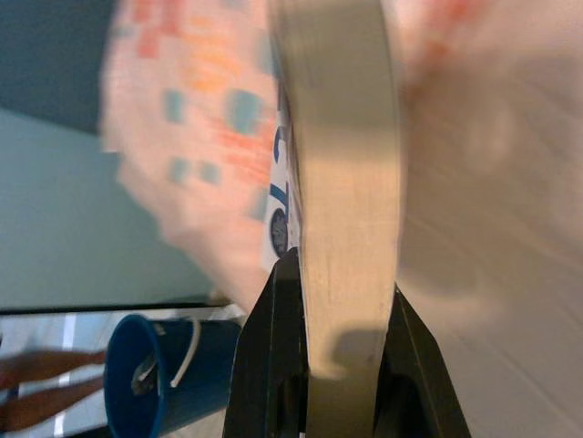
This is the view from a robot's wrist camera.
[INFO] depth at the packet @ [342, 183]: 5.9 centimetres
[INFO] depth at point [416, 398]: 6.1 centimetres
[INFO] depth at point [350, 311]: 6.2 centimetres
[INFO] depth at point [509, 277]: 20.8 centimetres
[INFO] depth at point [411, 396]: 6.3 centimetres
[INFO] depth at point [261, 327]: 7.0 centimetres
